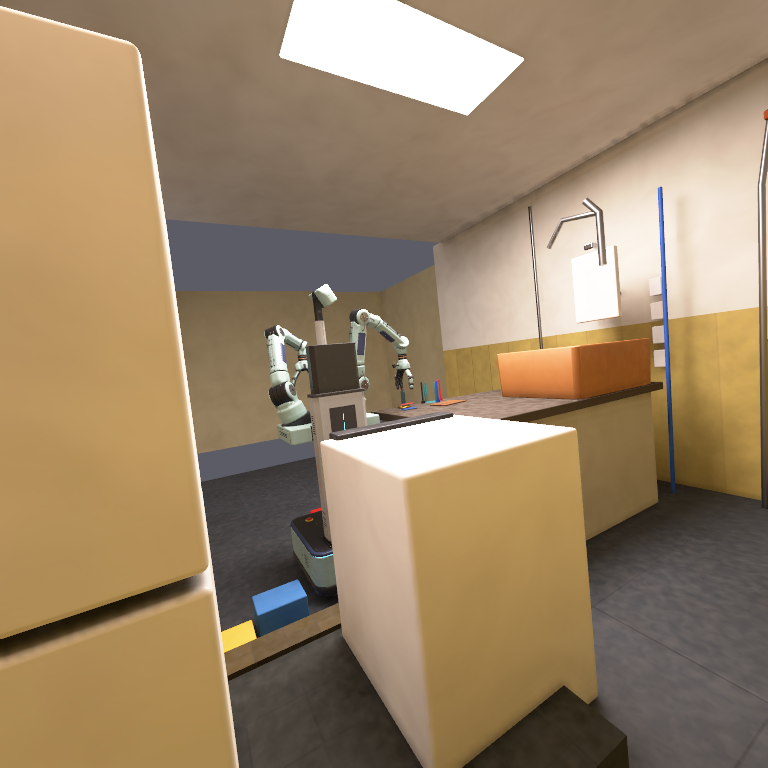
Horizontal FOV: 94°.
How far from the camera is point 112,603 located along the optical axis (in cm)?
49.0

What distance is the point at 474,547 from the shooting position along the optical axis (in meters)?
0.906

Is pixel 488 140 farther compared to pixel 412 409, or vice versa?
pixel 488 140

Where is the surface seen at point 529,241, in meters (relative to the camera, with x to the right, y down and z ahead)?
(1.470, -1.440, 3.620)

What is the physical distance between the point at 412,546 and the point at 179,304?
6.313 meters

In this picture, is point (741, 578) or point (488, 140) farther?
point (488, 140)

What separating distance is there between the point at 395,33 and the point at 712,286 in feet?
8.184

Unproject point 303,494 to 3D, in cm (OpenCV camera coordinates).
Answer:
(-76.3, 104.8, 339.7)

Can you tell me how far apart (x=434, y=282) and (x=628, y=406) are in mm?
4193

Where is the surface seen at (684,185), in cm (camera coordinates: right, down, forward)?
(208.9, -138.0, 249.1)

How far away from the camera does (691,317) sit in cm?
254.4

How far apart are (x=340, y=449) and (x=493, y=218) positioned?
3747mm

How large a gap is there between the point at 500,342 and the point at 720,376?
1968 mm

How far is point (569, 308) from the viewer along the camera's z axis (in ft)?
10.933

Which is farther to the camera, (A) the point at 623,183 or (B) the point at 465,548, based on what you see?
(A) the point at 623,183

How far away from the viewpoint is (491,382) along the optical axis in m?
4.304

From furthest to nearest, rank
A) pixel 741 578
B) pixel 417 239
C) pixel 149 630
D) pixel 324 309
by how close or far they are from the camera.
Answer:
pixel 324 309
pixel 417 239
pixel 741 578
pixel 149 630

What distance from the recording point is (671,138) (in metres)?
2.523

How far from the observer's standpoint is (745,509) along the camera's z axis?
2.242m

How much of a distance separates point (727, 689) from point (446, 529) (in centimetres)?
115.4

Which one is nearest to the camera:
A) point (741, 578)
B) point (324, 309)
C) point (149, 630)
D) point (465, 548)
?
point (149, 630)

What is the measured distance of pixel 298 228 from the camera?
150.33 inches

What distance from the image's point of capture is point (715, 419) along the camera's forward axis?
249.3 cm
